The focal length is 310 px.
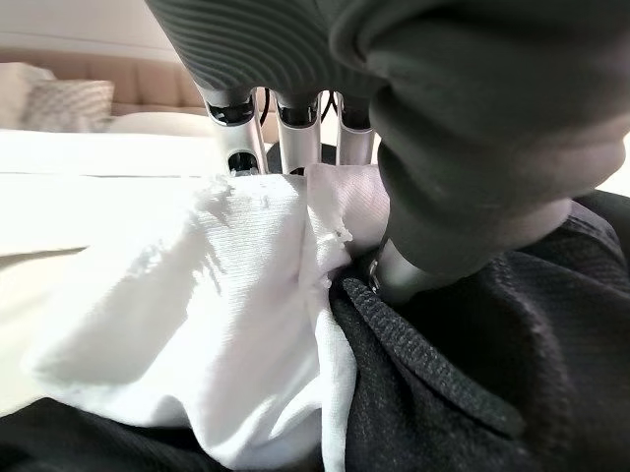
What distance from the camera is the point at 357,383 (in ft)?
0.257

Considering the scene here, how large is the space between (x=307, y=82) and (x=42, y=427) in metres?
0.129

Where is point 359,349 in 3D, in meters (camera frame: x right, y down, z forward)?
(0.009, 0.024, 0.079)

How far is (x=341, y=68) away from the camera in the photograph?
0.068 metres

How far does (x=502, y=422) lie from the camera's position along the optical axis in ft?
0.226

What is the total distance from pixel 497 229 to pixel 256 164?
8.4 cm

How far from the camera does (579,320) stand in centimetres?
8.9

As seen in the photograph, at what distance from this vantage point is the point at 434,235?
68 millimetres

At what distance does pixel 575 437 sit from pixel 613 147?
6.4 centimetres

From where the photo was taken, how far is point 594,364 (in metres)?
0.083

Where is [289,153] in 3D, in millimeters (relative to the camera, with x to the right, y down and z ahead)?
(-13, -38, 112)

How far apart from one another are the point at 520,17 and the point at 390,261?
5.2 cm

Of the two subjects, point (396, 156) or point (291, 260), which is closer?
point (396, 156)

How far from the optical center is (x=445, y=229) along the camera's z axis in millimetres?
66

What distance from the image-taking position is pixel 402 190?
66 mm

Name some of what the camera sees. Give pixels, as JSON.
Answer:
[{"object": "white cloth", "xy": [198, 296]}]
